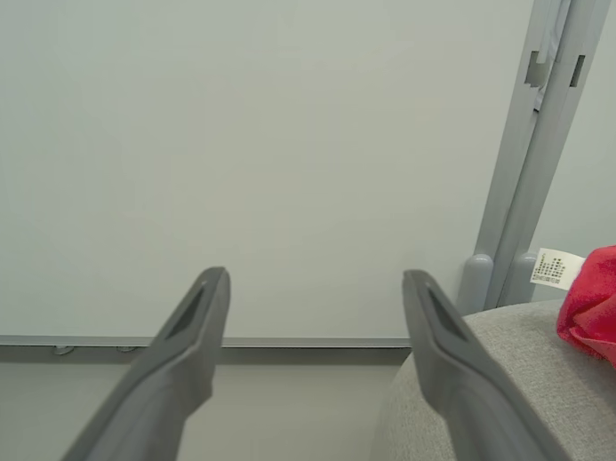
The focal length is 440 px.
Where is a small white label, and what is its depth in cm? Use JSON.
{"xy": [556, 266], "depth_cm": 29.1}
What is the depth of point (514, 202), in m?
0.583
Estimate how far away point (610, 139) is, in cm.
53.4
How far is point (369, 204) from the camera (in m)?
0.576
